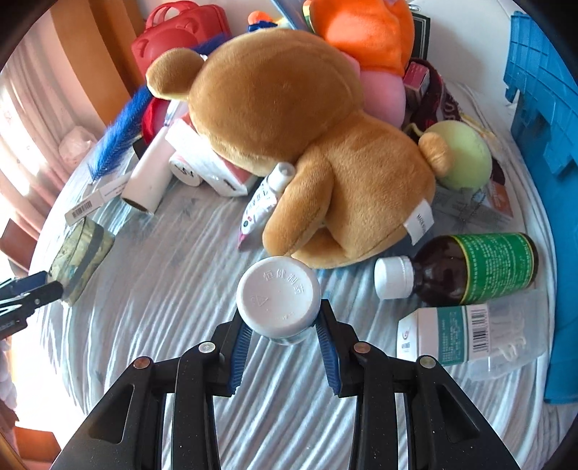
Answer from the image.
The spot at pixel <218, 359> or the spot at pixel <400, 287>, farther from camera? Answer in a sentence.
When the spot at pixel <218, 359> and the spot at pixel <400, 287> are compared by camera distance, the farther is the spot at pixel <400, 287>.
The spot at pixel <417, 250> or the spot at pixel <358, 203>, farther from camera? Answer in a sentence.
When the spot at pixel <417, 250> and the spot at pixel <358, 203> are compared by camera distance, the farther is the spot at pixel <417, 250>.
The spot at pixel <425, 327> or the spot at pixel <214, 267>, farther from camera? Answer in a sentence.
When the spot at pixel <425, 327> and the spot at pixel <214, 267> are compared by camera distance, the farther is the spot at pixel <214, 267>.
Tell me the distance from the camera to the spot at pixel <365, 179>. Measure in m. Round it. Answer in a sentence.
The distance from the camera to the spot at pixel <365, 179> is 0.10 m.
What is the distance between the spot at pixel <425, 327> and the spot at pixel <218, 359>, measured point to point (m)? Round it. Answer in a sentence.
The spot at pixel <425, 327> and the spot at pixel <218, 359> sit about 0.11 m from each other.
Now find how far the spot at pixel <417, 250> is from the spot at pixel <358, 203>. Measure in m. Round it. Answer in a sentence.
A string stretched from the spot at pixel <358, 203> to the spot at pixel <417, 250> would measure 0.09 m.
